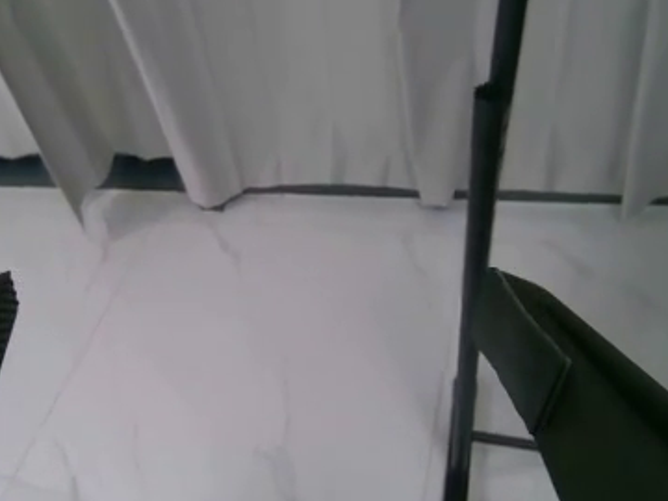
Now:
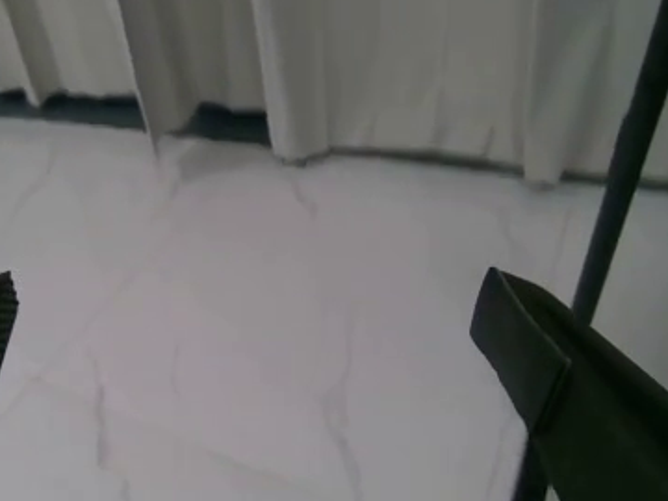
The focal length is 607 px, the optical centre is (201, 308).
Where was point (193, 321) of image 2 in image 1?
[145, 396]
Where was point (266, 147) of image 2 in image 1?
[183, 194]
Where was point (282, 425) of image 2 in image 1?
[239, 492]
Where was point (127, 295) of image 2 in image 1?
[79, 376]
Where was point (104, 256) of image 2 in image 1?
[51, 336]
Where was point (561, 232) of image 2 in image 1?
[458, 254]
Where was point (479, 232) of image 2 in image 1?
[388, 263]
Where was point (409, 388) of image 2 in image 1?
[342, 437]
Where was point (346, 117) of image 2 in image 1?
[253, 160]
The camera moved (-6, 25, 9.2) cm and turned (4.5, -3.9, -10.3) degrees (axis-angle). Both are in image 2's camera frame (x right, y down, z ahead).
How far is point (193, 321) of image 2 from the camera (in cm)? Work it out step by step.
Match in image 1: (145, 396)
Lens distortion: small
With the camera's turn undone = (145, 396) rotated by (-4.5, 3.9, 10.3) degrees = (167, 437)
Disparity in y = 437 − 321 = 116 px
Pixels from centre = 437 − 308 = 129 px
Depth = (focal length × move down − pixels from centre × move ahead) / disparity = (607 × 25 − 129 × 9.2) / 116 = (15175 − 1186.8) / 116 = 13988.2 / 116 = 120.6 cm
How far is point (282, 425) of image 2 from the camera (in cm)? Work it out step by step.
Match in image 1: (239, 492)
Lens distortion: small
With the camera's turn undone = (239, 492) rotated by (-4.5, 3.9, 10.3) degrees = (243, 554)
Disparity in y = 554 − 425 = 129 px
Pixels from centre = 554 − 308 = 246 px
Depth = (focal length × move down − pixels from centre × move ahead) / disparity = (607 × 25 − 246 × 9.2) / 129 = (15175 − 2263.2) / 129 = 12911.8 / 129 = 100.1 cm
